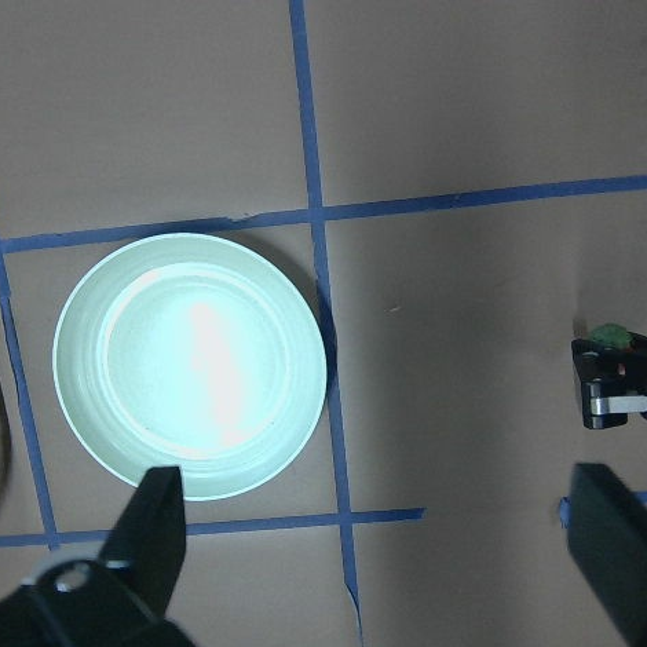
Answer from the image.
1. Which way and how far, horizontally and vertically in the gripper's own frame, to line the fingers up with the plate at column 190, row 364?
4.7in to the left, 2.1in down
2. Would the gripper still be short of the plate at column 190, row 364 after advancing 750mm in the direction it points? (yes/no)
No
